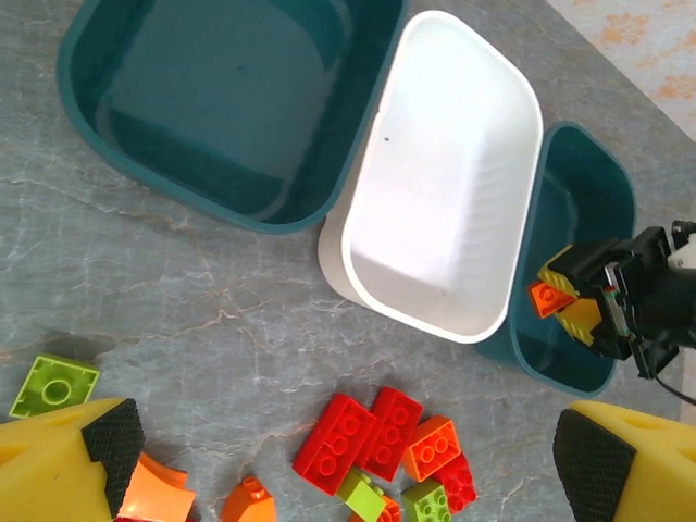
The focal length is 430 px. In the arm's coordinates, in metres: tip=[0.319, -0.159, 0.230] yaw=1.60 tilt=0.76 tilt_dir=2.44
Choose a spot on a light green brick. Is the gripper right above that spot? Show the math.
Light green brick: at (359, 492)
Spot straight below the gripper: (173, 342)
Offset right in the image ≈ 0.122 m
Offset up in the image ≈ -0.111 m
Image right, in the arm's axes = (cos(yaw), sin(yaw)) = (cos(1.60), sin(1.60)) = (-0.029, 1.000)
Image up, in the arm's axes = (-sin(yaw), cos(yaw)) = (-1.000, -0.029)
Move = offset right × image right + offset up × image up = 0.122 × (-0.029, 1.000) + (-0.111) × (-1.000, -0.029) = (0.107, 0.125) m
Target = tip + move = (0.319, -0.159) + (0.107, 0.125) = (0.426, -0.034) m
Distance to move = √(0.107² + 0.125²) = 0.165 m
Lined up (within 0.02 m)? 0.165 ≥ 0.02, so no
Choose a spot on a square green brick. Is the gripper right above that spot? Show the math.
Square green brick: at (426, 499)
Spot straight below the gripper: (173, 342)
Offset right in the image ≈ 0.193 m
Offset up in the image ≈ -0.138 m
Image right, in the arm's axes = (cos(yaw), sin(yaw)) = (cos(1.60), sin(1.60)) = (-0.029, 1.000)
Image up, in the arm's axes = (-sin(yaw), cos(yaw)) = (-1.000, -0.029)
Move = offset right × image right + offset up × image up = 0.193 × (-0.029, 1.000) + (-0.138) × (-1.000, -0.029) = (0.132, 0.197) m
Target = tip + move = (0.319, -0.159) + (0.132, 0.197) = (0.451, 0.038) m
Distance to move = √(0.132² + 0.197²) = 0.237 m
Lined up (within 0.02 m)? 0.237 ≥ 0.02, so no
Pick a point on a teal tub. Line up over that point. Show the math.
Teal tub: at (233, 106)
Spot straight below the gripper: (173, 342)
Offset right in the image ≈ 0.038 m
Offset up in the image ≈ 0.167 m
Image right, in the arm's axes = (cos(yaw), sin(yaw)) = (cos(1.60), sin(1.60)) = (-0.029, 1.000)
Image up, in the arm's axes = (-sin(yaw), cos(yaw)) = (-1.000, -0.029)
Move = offset right × image right + offset up × image up = 0.038 × (-0.029, 1.000) + 0.167 × (-1.000, -0.029) = (-0.168, 0.033) m
Target = tip + move = (0.319, -0.159) + (-0.168, 0.033) = (0.151, -0.126) m
Distance to move = √((-0.168)² + 0.033²) = 0.171 m
Lined up before moving (within 0.02 m)? 0.171 ≥ 0.02, so no
